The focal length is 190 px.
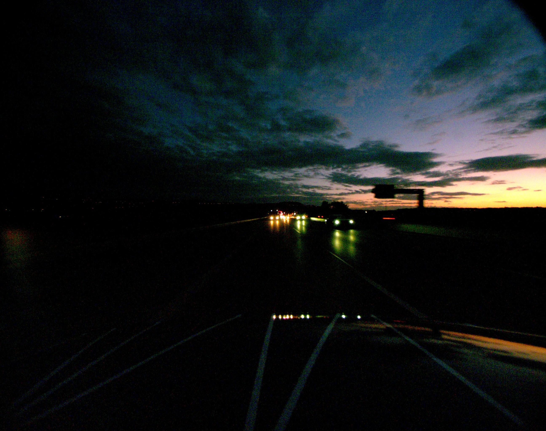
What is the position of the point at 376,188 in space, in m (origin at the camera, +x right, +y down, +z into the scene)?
(21.69, -6.11, 40.72)

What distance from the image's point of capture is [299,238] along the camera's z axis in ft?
43.8

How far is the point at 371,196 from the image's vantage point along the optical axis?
41.3 m

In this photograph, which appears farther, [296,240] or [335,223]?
[335,223]

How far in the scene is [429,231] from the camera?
12592 millimetres

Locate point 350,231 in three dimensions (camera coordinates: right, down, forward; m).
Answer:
(6.95, 1.24, 17.38)

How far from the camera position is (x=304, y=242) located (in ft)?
36.8

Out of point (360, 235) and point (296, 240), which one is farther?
point (360, 235)

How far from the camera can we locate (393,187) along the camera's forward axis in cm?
4058

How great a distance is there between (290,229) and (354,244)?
10752 millimetres

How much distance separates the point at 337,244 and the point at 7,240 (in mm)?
30392

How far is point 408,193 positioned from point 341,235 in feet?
120

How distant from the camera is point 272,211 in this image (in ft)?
213

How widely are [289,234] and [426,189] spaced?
40546 mm

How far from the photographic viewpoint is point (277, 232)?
18.1m

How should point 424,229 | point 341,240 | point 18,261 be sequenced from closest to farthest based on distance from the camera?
point 18,261, point 341,240, point 424,229

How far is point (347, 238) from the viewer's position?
13.0 metres

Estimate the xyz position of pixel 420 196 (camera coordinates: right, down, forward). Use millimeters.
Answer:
(31685, -4674, 41368)

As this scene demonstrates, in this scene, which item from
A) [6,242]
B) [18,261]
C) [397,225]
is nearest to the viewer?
[18,261]

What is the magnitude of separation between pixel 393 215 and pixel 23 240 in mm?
51874

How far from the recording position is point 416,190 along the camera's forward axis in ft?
134

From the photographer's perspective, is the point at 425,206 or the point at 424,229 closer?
the point at 424,229

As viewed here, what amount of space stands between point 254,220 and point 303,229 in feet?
106
